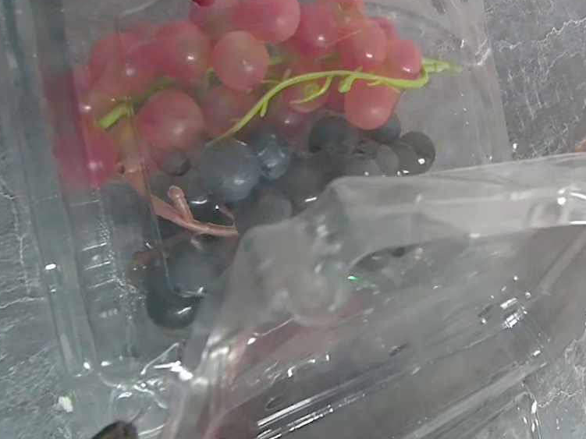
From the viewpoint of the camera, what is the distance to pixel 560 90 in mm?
349

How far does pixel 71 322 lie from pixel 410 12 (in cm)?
20.8

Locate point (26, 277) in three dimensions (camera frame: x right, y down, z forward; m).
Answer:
(-0.079, 0.015, 0.184)

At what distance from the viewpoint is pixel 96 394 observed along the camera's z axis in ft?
0.632

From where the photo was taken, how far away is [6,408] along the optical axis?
0.594 ft

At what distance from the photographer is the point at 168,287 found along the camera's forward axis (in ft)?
0.668

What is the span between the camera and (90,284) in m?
0.193

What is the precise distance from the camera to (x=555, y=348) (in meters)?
0.328

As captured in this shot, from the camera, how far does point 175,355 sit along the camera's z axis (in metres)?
0.204

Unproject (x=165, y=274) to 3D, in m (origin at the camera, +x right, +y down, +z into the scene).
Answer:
(-0.043, 0.017, 0.203)

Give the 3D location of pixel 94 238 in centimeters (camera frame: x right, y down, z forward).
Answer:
(-6.3, 0.5, 19.4)

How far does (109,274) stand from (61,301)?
15 millimetres

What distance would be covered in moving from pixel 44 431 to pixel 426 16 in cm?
24.2

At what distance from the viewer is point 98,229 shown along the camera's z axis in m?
0.194

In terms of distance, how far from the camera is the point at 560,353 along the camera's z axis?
33.0 centimetres
